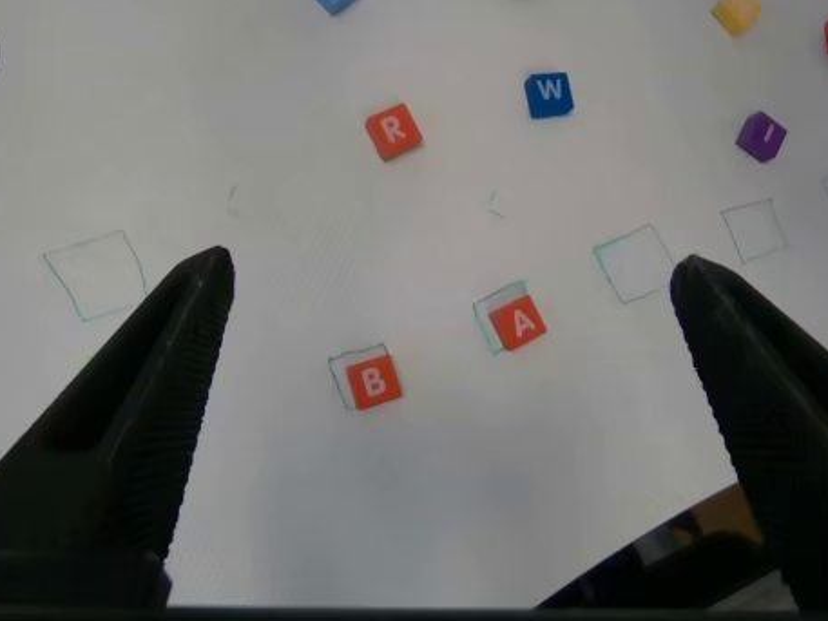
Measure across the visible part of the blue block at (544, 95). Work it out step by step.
Actual span ≈ 3.5 cm
Edges: (527, 98), (572, 91)
Apparent span = √((572 − 527)² + (98 − 91)²) = 46 px
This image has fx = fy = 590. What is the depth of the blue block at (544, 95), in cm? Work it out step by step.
Depth = focal length × actual span / apparent span = 590 × 3.5 / 46 = 44.9 cm
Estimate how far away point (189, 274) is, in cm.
11.0
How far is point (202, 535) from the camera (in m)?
0.360
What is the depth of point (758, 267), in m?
0.477
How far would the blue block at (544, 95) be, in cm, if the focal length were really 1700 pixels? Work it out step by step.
Depth = focal length × actual span / apparent span = 1700 × 3.5 / 46 = 129.3 cm
